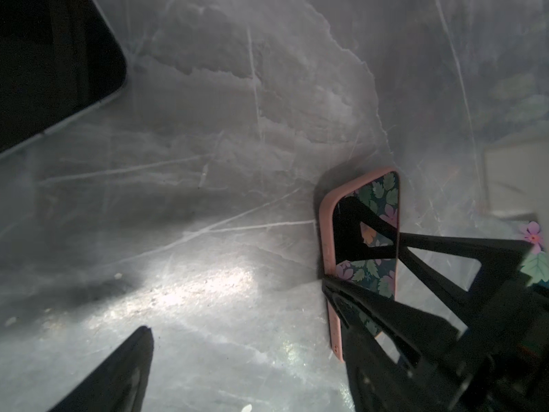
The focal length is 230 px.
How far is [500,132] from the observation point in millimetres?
329

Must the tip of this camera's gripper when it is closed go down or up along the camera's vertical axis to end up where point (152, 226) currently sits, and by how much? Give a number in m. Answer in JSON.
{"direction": "up", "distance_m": 0.043}

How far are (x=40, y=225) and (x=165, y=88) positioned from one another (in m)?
0.070

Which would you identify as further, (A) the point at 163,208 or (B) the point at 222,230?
(B) the point at 222,230

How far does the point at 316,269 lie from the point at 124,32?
16.6cm

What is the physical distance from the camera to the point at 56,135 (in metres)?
0.076

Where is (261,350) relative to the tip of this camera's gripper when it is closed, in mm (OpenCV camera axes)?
(1, 43, 67)

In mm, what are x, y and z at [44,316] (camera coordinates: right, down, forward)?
(-94, 43, 84)

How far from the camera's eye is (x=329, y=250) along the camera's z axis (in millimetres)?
167

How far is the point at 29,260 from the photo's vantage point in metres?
0.078

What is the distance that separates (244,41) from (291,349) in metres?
0.192

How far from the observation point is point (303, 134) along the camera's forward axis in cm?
14.4

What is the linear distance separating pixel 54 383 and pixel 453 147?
1.173ft

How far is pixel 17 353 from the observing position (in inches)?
3.19

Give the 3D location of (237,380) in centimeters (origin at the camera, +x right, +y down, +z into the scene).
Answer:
(-2.6, 11.2, 15.3)

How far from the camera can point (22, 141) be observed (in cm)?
7.1

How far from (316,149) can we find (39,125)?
5.32 inches

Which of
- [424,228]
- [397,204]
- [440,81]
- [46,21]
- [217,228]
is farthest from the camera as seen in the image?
[424,228]

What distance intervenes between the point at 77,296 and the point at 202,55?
0.112m

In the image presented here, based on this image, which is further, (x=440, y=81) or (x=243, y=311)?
(x=440, y=81)

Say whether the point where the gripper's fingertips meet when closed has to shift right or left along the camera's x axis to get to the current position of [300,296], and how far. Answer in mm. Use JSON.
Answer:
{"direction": "right", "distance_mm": 29}

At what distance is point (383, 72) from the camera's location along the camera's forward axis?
17.5 centimetres

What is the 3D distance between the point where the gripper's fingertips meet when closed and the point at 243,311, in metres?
0.052

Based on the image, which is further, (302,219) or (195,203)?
(302,219)

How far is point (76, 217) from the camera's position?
8.4cm

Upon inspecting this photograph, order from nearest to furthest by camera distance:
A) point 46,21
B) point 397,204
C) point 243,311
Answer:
point 46,21
point 243,311
point 397,204

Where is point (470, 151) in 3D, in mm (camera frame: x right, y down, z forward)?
(222, -58, 289)
